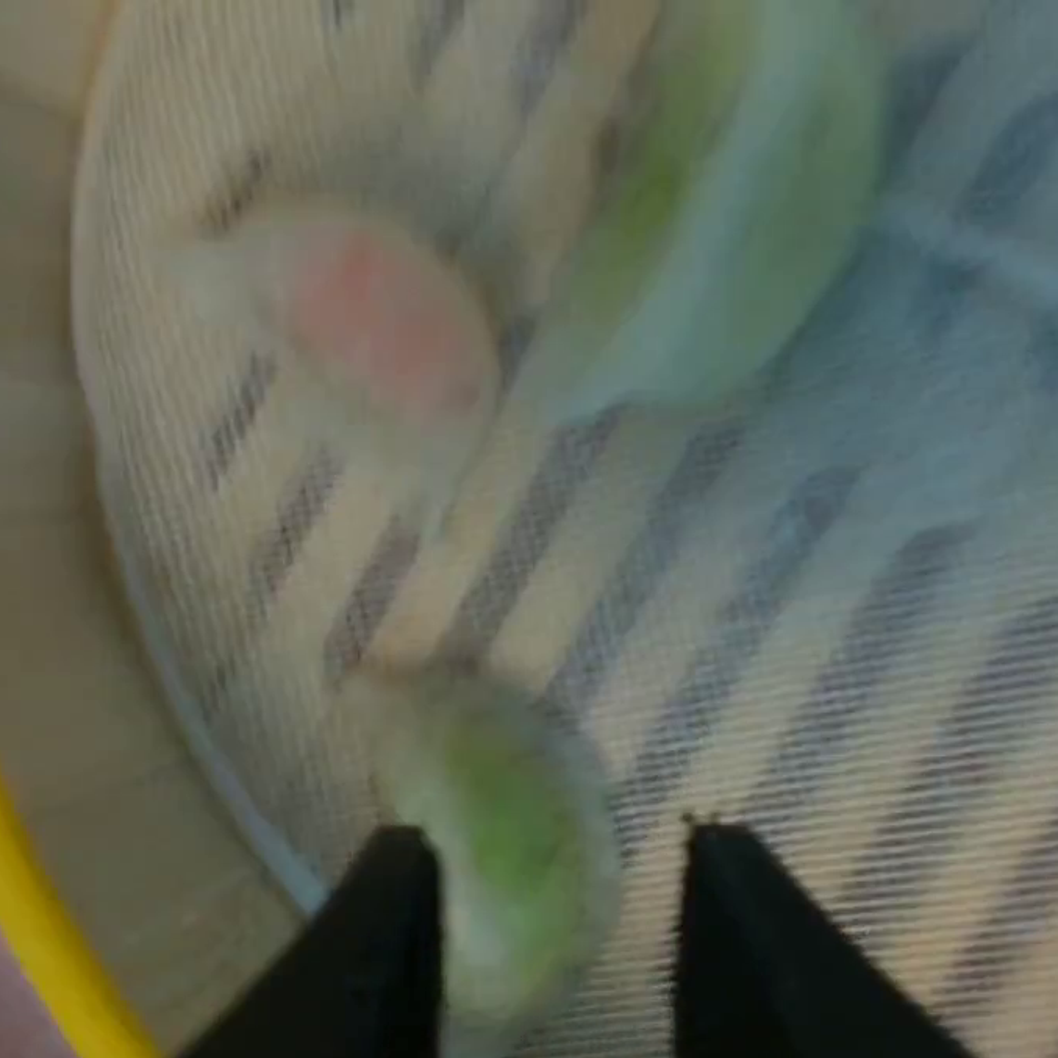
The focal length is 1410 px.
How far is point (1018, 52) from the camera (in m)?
0.155
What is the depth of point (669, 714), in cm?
16.4
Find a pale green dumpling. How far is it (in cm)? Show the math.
Pixel: (489, 775)
Edges: (446, 670), (559, 1003)
Size in pixels = √((559 - 446)² + (1003 - 670)²) = 352 px
True size ≈ 4.2 cm
Depth = focal length · true size / size in pixels = 1410 · 4.2 / 352 = 16.8 cm
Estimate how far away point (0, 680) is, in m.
0.150
